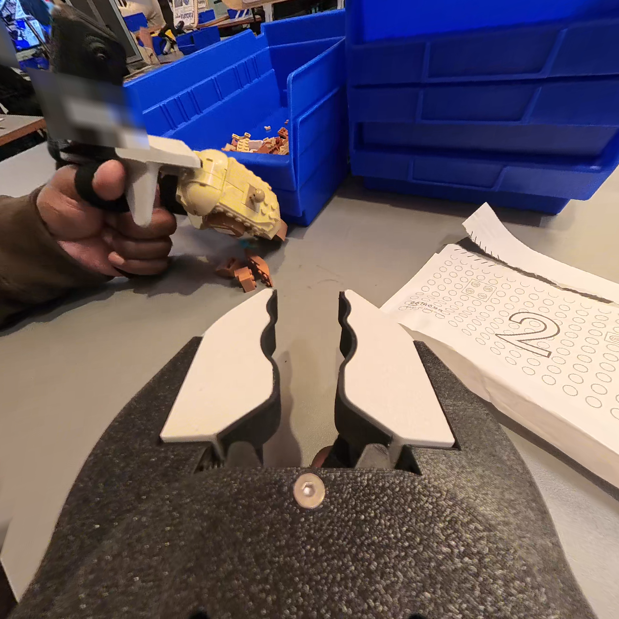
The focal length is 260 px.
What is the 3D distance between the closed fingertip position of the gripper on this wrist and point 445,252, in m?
0.15

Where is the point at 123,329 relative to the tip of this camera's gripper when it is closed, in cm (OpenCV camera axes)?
(-17.0, 2.7, 9.4)

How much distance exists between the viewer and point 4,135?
1.31 m

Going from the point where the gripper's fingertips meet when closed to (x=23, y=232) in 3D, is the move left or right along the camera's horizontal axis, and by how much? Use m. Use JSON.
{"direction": "left", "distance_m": 0.245}

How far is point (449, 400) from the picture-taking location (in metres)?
0.07

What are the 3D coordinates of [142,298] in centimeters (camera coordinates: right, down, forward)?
(-16.7, -1.1, 26.1)

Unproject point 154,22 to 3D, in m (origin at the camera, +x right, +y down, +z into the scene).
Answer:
(-1.365, -2.534, 2.293)

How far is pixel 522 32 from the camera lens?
0.520 feet

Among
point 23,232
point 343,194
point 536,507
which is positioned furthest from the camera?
point 343,194

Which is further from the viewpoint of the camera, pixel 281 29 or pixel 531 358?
pixel 281 29

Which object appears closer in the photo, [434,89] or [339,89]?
[434,89]

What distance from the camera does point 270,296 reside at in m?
0.12

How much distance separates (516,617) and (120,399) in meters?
0.23

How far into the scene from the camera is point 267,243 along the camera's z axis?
28.1cm

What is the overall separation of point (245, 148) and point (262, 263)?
21.5cm

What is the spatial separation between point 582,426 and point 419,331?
0.08 meters

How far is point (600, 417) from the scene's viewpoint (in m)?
0.12

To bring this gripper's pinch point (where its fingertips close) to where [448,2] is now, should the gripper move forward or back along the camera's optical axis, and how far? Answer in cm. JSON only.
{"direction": "forward", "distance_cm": 2.2}

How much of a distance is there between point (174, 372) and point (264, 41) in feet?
1.75

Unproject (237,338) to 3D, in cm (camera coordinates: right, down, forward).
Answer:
(-2.6, 1.0, 9.3)

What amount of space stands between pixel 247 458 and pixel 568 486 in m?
0.16

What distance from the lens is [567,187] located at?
20.3 centimetres

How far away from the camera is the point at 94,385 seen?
0.679ft

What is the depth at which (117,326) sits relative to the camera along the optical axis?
0.24 m

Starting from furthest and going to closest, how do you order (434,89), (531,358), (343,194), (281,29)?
(281,29) > (343,194) > (434,89) > (531,358)

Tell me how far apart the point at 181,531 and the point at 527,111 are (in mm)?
282

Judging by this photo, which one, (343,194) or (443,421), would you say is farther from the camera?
(343,194)
